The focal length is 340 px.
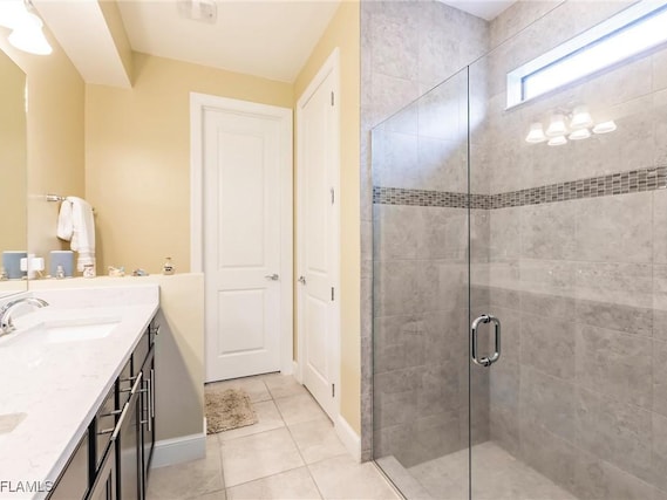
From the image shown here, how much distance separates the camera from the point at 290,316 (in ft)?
10.1

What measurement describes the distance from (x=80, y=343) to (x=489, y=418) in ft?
6.45

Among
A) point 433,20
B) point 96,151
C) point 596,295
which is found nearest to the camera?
point 596,295

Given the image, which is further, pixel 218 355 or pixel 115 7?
pixel 218 355

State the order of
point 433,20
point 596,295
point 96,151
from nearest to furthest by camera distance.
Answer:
point 596,295 < point 433,20 < point 96,151

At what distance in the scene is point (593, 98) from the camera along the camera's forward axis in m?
1.56

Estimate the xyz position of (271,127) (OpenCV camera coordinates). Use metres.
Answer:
(-0.55, -1.10, 3.03)

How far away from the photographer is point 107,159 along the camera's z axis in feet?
8.56

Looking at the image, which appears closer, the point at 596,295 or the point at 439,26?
the point at 596,295

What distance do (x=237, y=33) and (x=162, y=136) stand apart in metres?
0.98

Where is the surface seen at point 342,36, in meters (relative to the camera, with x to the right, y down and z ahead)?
(0.06, -1.30, 2.04)

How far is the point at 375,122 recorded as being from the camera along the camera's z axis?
6.13ft

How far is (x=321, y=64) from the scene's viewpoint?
239 cm

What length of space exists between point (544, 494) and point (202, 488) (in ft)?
5.53

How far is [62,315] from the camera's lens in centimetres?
159

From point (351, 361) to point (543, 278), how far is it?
3.84ft

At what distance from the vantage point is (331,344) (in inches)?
88.3

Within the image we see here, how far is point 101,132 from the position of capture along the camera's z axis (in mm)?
2590

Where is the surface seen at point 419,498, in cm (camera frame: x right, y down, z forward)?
(41, 117, 156)

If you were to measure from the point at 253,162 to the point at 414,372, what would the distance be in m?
2.17

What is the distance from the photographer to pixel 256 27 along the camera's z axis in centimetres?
235

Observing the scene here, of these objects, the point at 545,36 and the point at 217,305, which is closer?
the point at 545,36

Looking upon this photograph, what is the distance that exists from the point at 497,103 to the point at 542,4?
711 millimetres
